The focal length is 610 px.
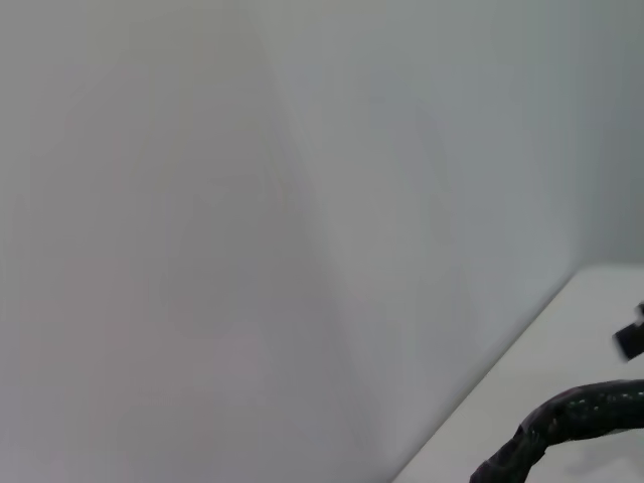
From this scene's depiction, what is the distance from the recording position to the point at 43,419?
0.317 meters

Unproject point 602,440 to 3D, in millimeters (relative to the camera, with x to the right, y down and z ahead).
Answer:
(232, 159, 500)

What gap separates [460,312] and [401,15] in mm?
282

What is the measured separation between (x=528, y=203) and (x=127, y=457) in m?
0.498

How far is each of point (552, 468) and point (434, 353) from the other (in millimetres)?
138

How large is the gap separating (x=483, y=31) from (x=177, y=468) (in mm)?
453

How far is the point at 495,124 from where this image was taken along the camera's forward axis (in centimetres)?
60.7

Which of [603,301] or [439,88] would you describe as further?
[603,301]

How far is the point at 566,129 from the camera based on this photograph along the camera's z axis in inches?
28.10

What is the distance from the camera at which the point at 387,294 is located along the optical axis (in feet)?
1.696

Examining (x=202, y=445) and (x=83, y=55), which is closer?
(x=83, y=55)

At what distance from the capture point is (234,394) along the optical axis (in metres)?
0.407

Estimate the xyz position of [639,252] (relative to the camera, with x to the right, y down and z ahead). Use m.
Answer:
(0.477, 0.012, 0.911)

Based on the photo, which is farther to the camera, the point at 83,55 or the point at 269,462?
the point at 269,462

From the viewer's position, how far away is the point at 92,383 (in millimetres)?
334

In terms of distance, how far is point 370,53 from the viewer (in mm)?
472

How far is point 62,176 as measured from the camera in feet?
1.018
